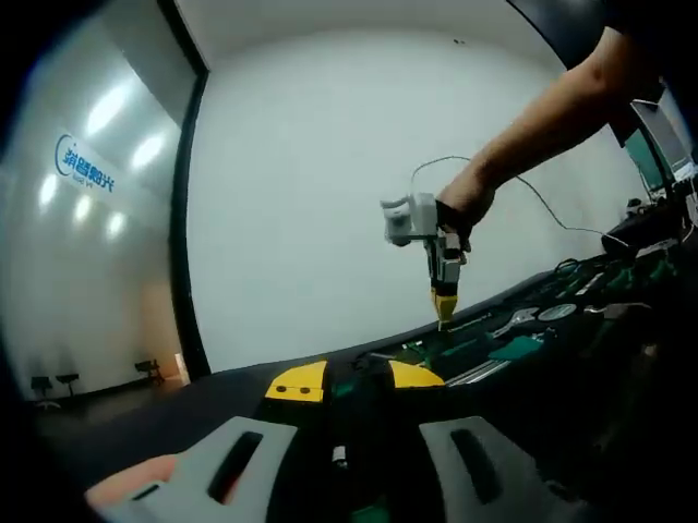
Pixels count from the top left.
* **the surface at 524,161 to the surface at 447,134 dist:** 26 in
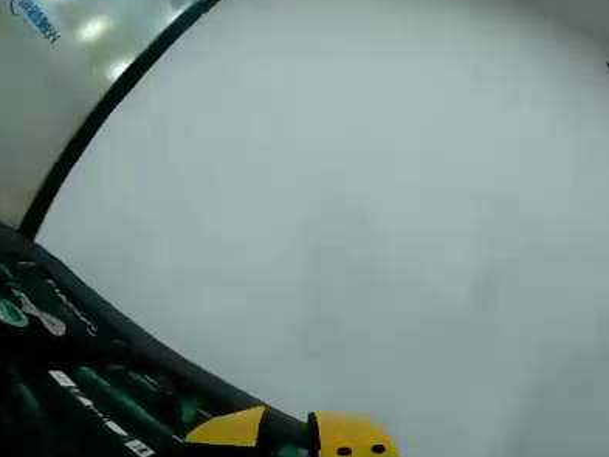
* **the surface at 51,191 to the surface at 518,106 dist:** 56 in
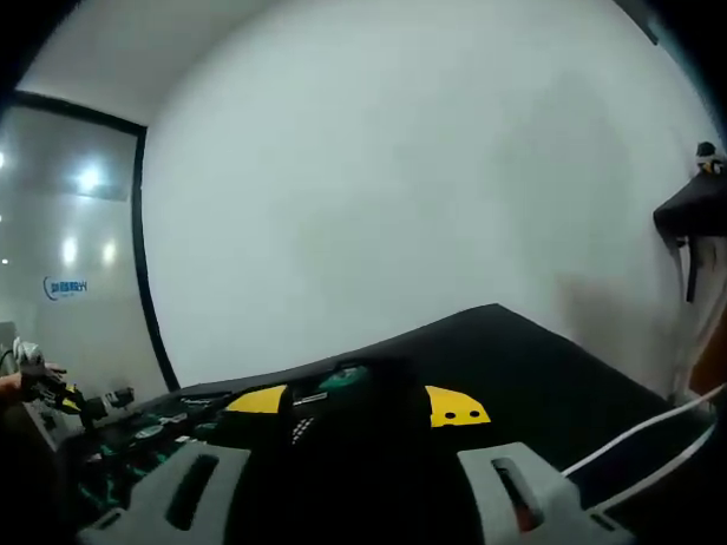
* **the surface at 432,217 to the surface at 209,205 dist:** 28 in
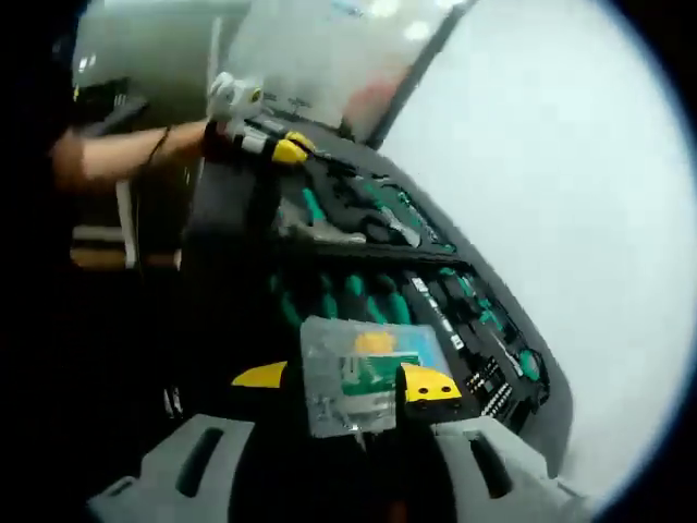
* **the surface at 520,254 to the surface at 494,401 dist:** 19 in
